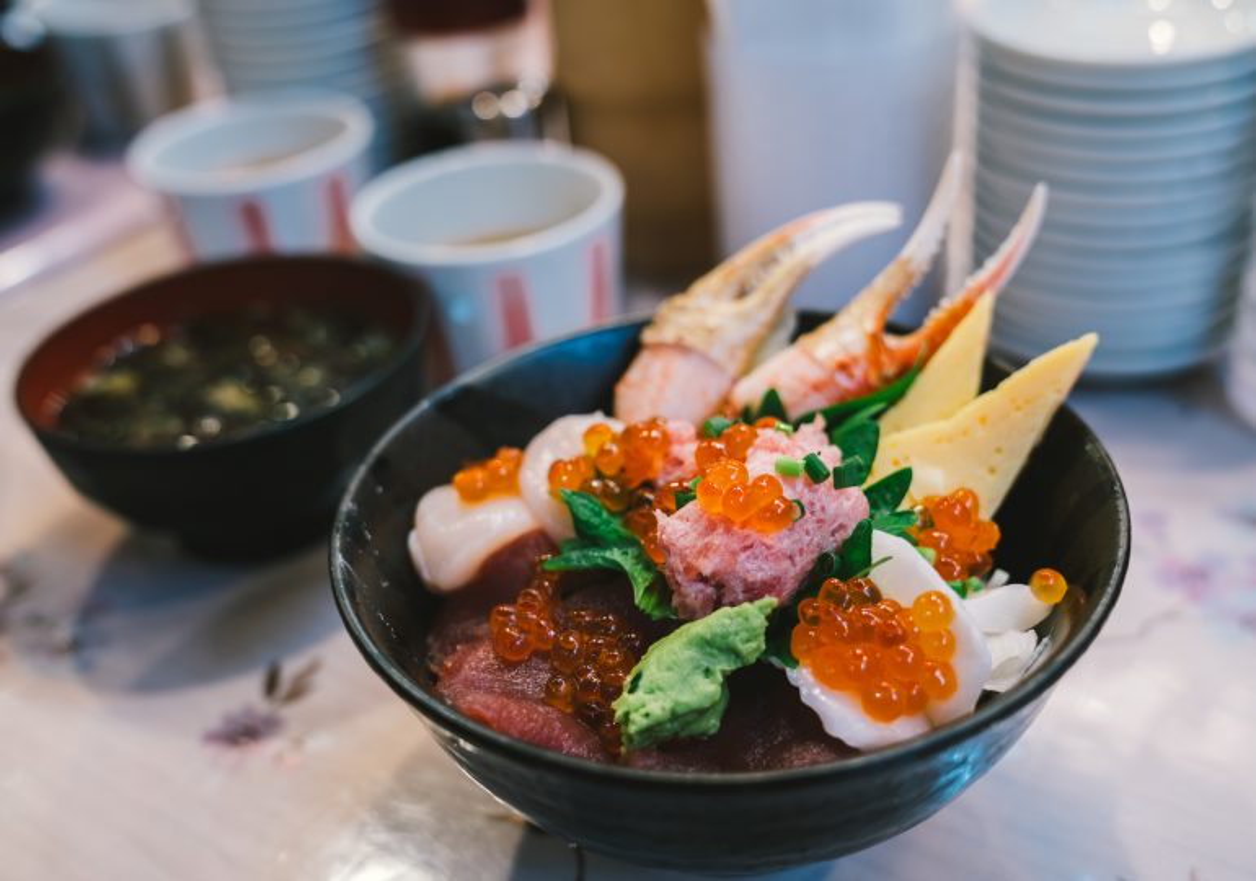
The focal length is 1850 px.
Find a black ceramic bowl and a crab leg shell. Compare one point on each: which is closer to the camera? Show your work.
Black ceramic bowl: pixel (703, 805), depth ≈ 31.9 cm
Crab leg shell: pixel (759, 284), depth ≈ 43.5 cm
Comparison: 31.9 < 43.5
Closer: black ceramic bowl
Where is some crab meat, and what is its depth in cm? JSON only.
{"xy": [868, 314], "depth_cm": 41.4}
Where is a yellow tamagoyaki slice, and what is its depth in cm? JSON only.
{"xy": [987, 431], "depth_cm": 38.2}
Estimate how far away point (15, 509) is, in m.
0.524
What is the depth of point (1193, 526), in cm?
45.7
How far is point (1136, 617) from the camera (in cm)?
43.3
